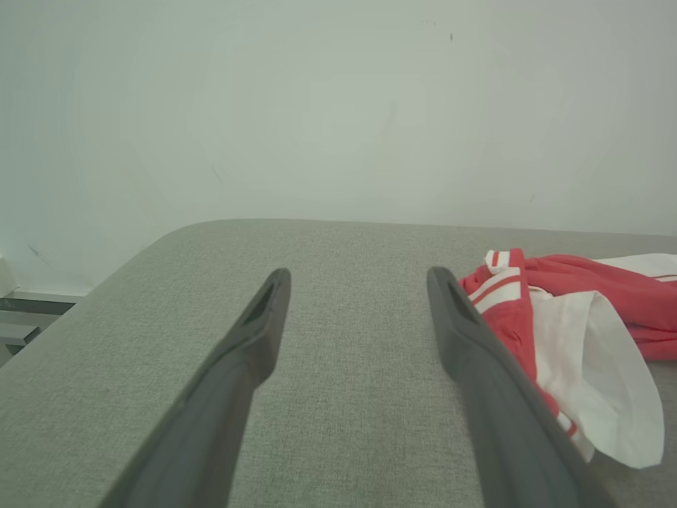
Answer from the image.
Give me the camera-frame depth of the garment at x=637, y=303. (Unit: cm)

Roughly 22.8 cm.

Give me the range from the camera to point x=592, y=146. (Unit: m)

Around 0.558 m.

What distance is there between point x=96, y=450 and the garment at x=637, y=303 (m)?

My estimate is 0.373 m.

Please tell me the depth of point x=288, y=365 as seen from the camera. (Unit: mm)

250 mm or so.

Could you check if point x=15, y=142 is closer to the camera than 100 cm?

Yes.

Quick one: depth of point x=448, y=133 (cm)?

About 57.5 cm.

